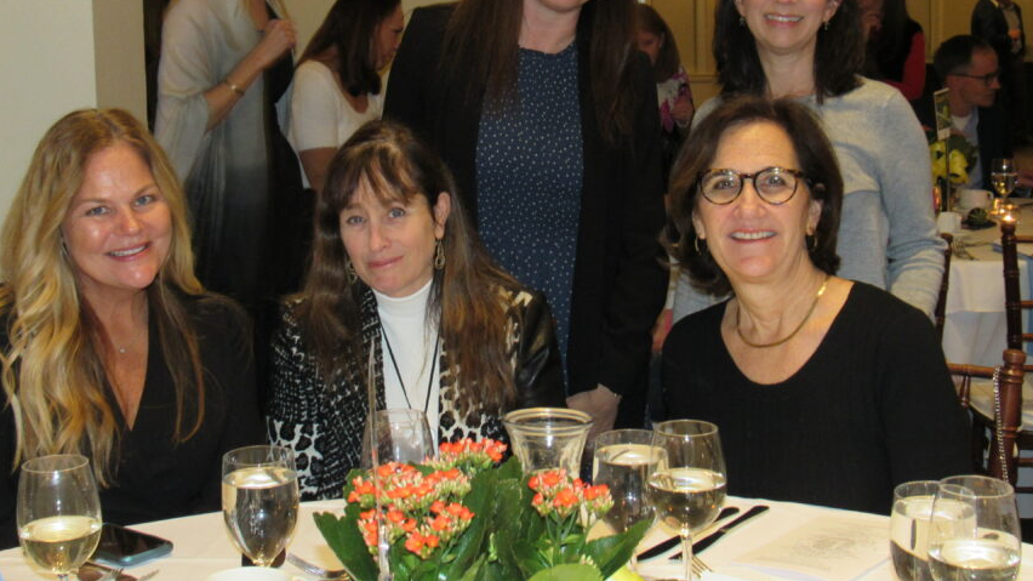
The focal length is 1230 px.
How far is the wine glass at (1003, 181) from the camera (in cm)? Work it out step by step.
Edges: (1002, 158), (1006, 199)
True span across the line of sight: about 15.4 cm
Apparent span = sqrt((1006 - 1002)^2 + (199 - 158)^2) = 41 px
Distance from the camera = focal length * true span / apparent span = 1230 * 15.4 / 41 = 462.0 cm
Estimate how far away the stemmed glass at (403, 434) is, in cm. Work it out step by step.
Edges: (363, 439), (432, 439)
True span across the line of sight: about 7.2 cm
Apparent span = 432 - 363 = 69 px
Distance from the camera = focal length * true span / apparent span = 1230 * 7.2 / 69 = 128.3 cm
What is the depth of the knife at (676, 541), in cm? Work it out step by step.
Edges: (637, 560), (738, 507)
True span across the line of sight: about 14.9 cm
Apparent span = sqrt((738 - 637)^2 + (560 - 507)^2) = 114 px
Distance from the camera = focal length * true span / apparent span = 1230 * 14.9 / 114 = 160.8 cm
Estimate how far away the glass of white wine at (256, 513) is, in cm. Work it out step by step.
Edges: (260, 445), (260, 566)
True span across the line of sight: about 13.6 cm
Apparent span = 566 - 445 = 121 px
Distance from the camera = focal length * true span / apparent span = 1230 * 13.6 / 121 = 138.2 cm
